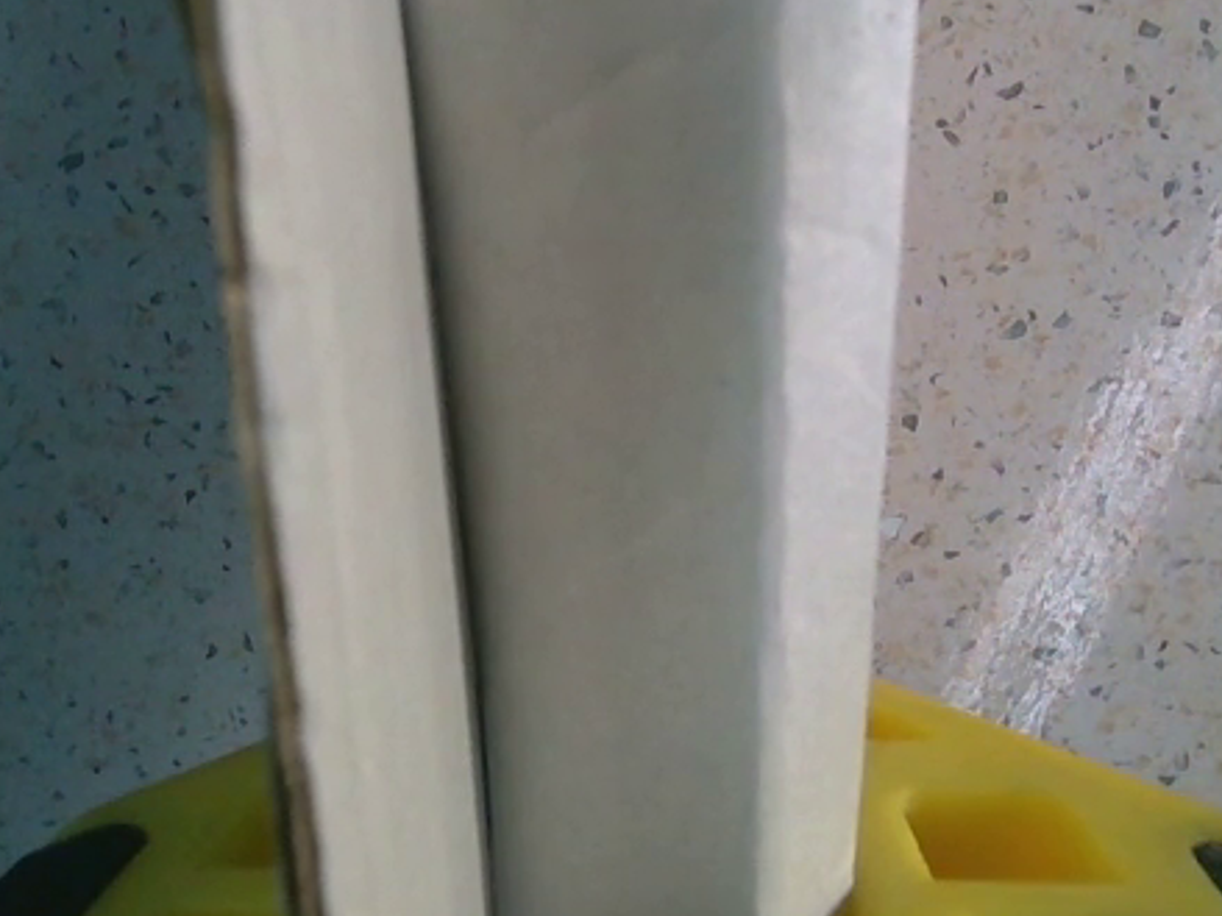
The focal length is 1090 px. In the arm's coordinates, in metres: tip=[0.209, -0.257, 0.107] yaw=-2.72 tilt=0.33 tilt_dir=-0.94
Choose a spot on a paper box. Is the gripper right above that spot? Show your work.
Paper box: pixel (652, 274)
Spot straight below the gripper: (710, 441)
Error right in the picture ≈ 0.003 m
Error up in the picture ≈ 0.043 m
Picture right, in the arm's axes = (cos(yaw), sin(yaw)) = (cos(-2.72), sin(-2.72)) = (-0.912, -0.409)
Picture up, in the arm's axes = (-sin(yaw), cos(yaw)) = (0.409, -0.912)
Move = error right · picture right + error up · picture up = 0.003 · (-0.912, -0.409) + 0.043 · (0.409, -0.912) = (0.015, -0.040) m
Goal = tip + move = (0.209, -0.257) + (0.015, -0.040) = (0.224, -0.297) m
Distance to move = √(0.015² + (-0.040)²) = 0.043 m
Lined up (within 0.02 m)? 0.043 ≥ 0.02, so no
